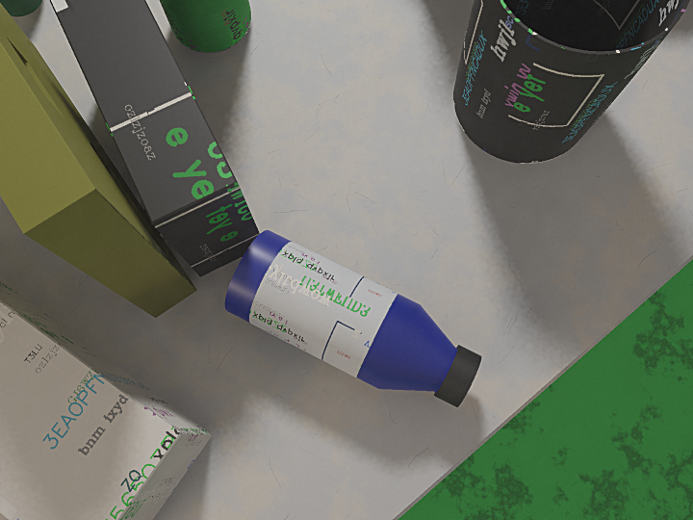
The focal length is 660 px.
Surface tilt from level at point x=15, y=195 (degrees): 0°
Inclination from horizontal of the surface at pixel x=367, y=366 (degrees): 51°
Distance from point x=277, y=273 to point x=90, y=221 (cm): 10.9 centimeters
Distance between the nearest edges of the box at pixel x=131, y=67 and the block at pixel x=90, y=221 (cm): 0.6 centimeters
